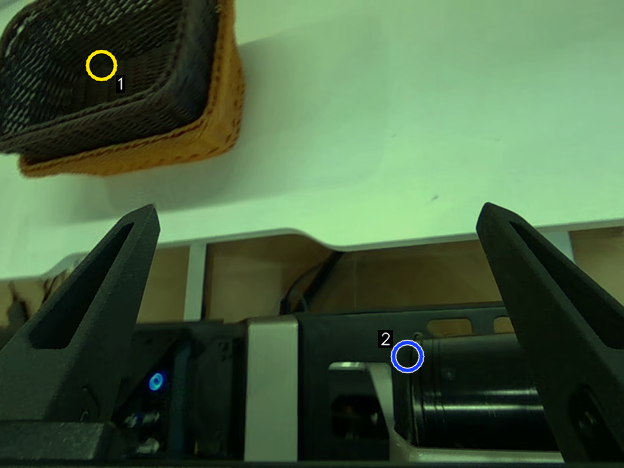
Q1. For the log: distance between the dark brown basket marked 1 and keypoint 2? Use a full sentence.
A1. The dark brown basket marked 1 and keypoint 2 are 23.5 inches apart.

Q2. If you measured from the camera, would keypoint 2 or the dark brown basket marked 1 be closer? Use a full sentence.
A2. Looking at keypoint 2 and the dark brown basket marked 1, the camera sits closer to keypoint 2.

